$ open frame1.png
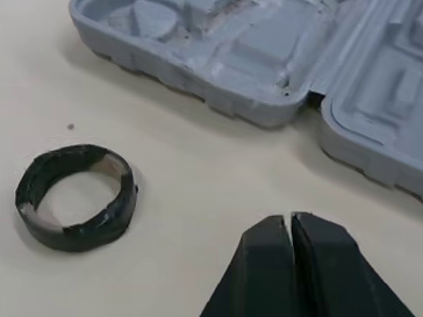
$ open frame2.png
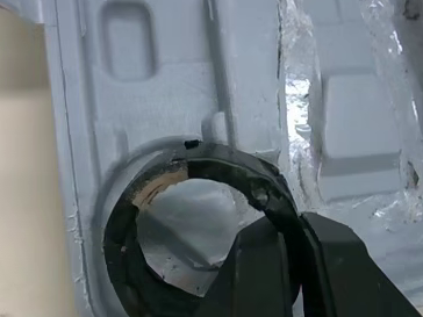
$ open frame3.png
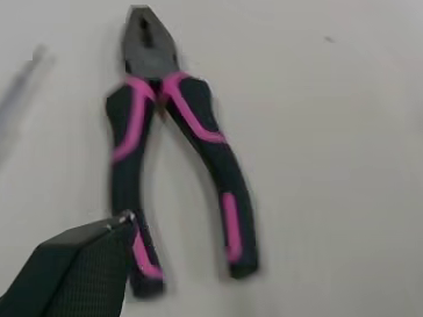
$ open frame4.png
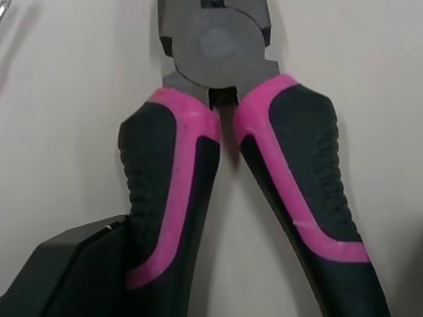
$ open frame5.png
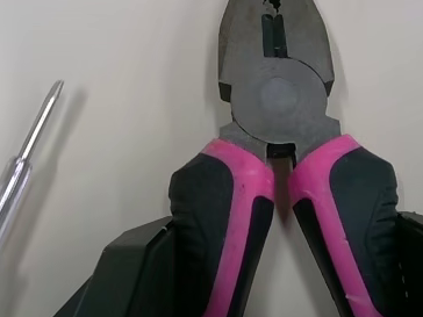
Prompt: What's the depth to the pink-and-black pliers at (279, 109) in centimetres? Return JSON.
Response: {"result_cm": 9.9}

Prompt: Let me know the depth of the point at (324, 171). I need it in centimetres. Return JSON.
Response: {"result_cm": 9.0}

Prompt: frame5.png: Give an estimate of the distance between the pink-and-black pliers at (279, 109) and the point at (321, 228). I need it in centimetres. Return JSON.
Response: {"result_cm": 2.9}

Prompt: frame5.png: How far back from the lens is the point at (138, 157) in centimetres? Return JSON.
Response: {"result_cm": 11.9}

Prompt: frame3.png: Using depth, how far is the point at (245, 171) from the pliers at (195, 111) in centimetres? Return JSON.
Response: {"result_cm": 3.5}

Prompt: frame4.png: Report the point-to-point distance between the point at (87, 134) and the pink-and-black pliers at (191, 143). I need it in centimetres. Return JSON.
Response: {"result_cm": 3.6}

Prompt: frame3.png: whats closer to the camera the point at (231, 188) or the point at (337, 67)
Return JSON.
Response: {"result": "point at (231, 188)"}

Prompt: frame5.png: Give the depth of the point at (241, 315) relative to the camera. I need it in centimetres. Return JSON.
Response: {"result_cm": 8.4}

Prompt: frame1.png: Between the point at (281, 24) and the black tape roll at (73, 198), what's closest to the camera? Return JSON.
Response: {"result": "black tape roll at (73, 198)"}

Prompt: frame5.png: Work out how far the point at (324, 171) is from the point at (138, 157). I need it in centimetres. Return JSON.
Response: {"result_cm": 5.1}

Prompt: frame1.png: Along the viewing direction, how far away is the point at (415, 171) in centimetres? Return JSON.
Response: {"result_cm": 16.8}

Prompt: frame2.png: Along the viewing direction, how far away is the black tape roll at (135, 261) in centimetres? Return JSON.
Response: {"result_cm": 9.7}

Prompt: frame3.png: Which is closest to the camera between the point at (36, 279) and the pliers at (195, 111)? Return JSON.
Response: {"result": "point at (36, 279)"}

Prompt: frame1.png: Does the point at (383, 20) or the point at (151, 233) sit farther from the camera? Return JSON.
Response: {"result": "point at (383, 20)"}

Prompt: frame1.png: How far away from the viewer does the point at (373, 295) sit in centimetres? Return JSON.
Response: {"result_cm": 6.3}

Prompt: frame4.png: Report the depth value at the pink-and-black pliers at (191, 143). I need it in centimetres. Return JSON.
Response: {"result_cm": 9.7}

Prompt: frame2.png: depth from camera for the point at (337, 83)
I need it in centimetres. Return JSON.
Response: {"result_cm": 14.1}

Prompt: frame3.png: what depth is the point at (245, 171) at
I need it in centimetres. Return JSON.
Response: {"result_cm": 21.1}

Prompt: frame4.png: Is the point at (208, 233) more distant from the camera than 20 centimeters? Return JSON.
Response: {"result": false}

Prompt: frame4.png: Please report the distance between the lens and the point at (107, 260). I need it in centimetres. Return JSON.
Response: {"result_cm": 8.1}

